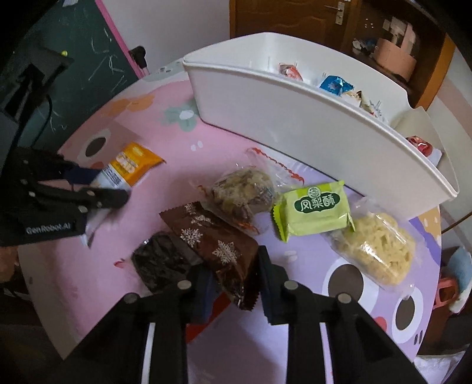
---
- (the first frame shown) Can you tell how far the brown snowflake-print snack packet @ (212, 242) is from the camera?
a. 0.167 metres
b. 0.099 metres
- b
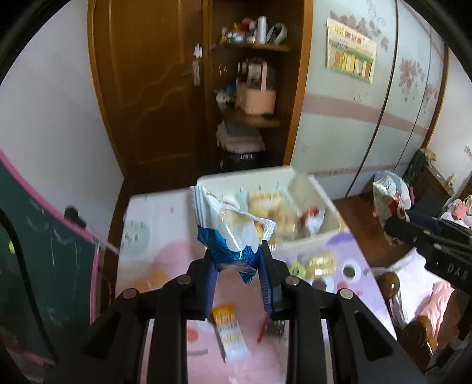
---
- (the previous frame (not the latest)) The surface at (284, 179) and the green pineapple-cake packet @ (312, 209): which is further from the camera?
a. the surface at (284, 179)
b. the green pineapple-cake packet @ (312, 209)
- a
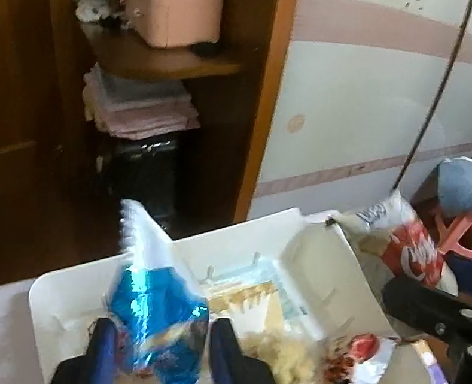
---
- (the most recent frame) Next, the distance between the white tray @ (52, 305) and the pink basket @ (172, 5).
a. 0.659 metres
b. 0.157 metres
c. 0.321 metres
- a
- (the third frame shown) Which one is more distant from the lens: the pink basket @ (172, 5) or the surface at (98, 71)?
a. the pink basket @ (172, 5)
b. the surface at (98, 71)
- b
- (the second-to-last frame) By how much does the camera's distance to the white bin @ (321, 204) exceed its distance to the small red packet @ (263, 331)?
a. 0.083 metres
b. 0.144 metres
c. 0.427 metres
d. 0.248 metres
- b
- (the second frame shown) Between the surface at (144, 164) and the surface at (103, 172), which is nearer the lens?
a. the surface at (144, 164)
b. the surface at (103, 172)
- b
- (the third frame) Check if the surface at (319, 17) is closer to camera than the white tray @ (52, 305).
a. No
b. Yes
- a
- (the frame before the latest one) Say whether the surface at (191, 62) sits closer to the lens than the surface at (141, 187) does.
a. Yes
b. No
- a
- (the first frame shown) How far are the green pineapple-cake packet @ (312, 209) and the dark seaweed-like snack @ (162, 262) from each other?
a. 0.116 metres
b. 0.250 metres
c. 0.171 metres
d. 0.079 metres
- a
